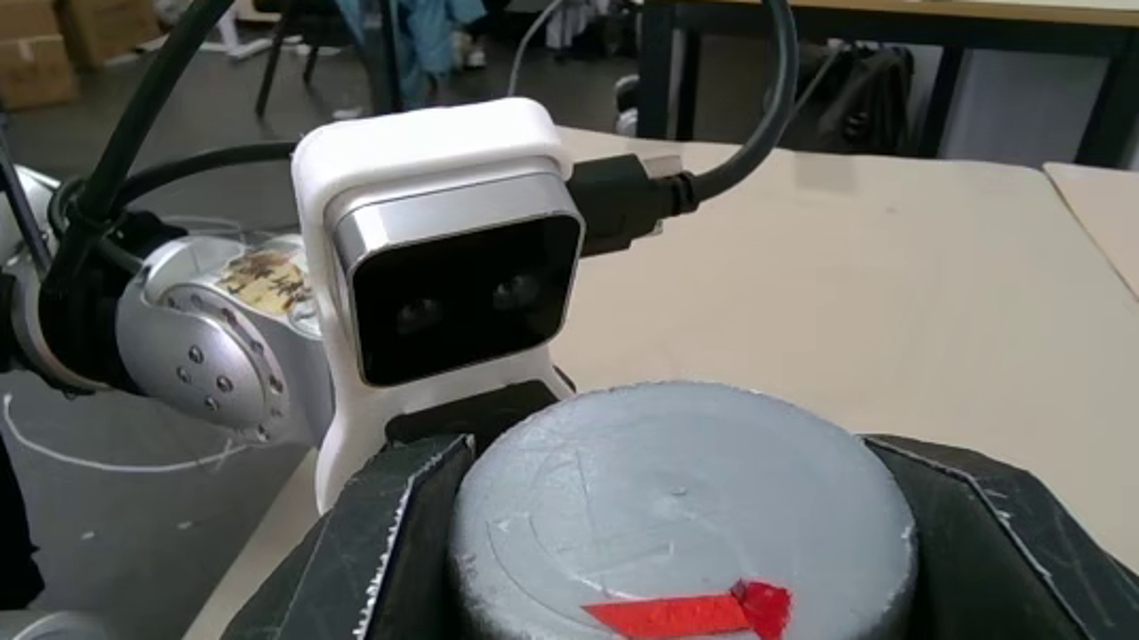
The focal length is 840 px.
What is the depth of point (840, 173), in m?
0.634
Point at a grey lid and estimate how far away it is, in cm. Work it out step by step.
Pixel: (676, 515)
Edge pixels: (457, 576), (913, 557)
Size in the image = √((913 − 457)² + (576 − 557)²) = 456 px
True size ≈ 4.3 cm
Distance = focal length × true size ÷ size in the image = 840 × 4.3 ÷ 456 = 7.9 cm
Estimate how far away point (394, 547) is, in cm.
6.9
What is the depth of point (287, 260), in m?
0.249
